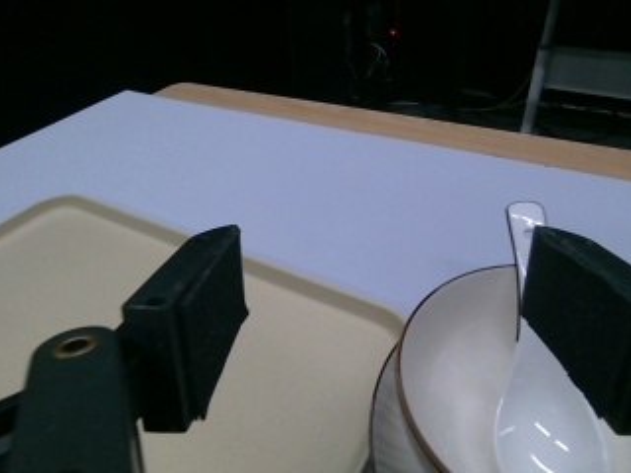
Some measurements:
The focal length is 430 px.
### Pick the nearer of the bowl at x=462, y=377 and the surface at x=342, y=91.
The bowl at x=462, y=377 is in front.

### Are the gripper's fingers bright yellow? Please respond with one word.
No

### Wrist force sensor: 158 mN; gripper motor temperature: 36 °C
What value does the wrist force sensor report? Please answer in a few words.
158 mN

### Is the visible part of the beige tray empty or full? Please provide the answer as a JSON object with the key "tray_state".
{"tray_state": "empty"}

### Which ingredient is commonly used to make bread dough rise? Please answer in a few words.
Yeast

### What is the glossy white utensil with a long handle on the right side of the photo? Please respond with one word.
Spoon

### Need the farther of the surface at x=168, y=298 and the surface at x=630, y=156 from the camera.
It would be the surface at x=630, y=156.

